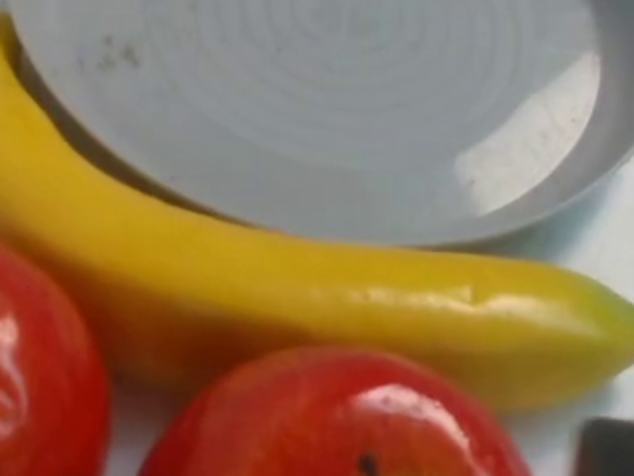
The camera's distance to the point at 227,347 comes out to 258 mm.
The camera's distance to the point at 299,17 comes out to 341 mm.
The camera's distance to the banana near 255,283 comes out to 257 mm.
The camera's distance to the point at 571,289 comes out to 272 mm.
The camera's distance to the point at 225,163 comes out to 311 mm.
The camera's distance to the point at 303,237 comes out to 275 mm.
